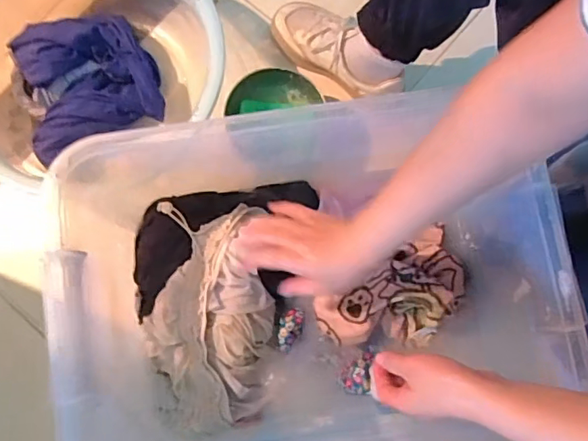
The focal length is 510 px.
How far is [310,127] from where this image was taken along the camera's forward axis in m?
0.503

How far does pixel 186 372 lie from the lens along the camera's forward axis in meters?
0.605

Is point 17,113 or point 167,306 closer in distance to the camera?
point 167,306

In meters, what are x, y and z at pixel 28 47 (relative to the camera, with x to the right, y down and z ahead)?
(-0.378, -0.246, 0.731)

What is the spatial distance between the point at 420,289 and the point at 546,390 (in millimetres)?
197

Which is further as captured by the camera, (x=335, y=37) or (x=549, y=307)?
(x=335, y=37)

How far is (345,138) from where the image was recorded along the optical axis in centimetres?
54.6

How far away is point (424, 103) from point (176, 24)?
466mm

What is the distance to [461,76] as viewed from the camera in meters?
0.835

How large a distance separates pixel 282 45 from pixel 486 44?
326mm

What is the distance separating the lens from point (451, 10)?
549 mm

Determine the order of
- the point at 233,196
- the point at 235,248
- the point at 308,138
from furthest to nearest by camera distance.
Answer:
the point at 233,196 > the point at 235,248 > the point at 308,138

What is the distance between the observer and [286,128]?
0.496 m

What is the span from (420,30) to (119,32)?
0.450 metres

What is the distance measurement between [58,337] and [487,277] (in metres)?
0.499

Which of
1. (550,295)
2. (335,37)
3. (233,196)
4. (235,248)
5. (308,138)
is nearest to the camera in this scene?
(550,295)

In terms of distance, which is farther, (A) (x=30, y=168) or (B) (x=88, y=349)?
(A) (x=30, y=168)

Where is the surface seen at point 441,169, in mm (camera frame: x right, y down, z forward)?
(118, -41, 410)

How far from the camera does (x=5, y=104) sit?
2.624ft

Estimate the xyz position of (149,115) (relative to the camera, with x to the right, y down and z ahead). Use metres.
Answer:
(-0.219, -0.158, 0.777)

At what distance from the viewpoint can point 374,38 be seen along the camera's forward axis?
0.635 metres

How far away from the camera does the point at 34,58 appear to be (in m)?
0.722

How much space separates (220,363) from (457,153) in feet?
1.177
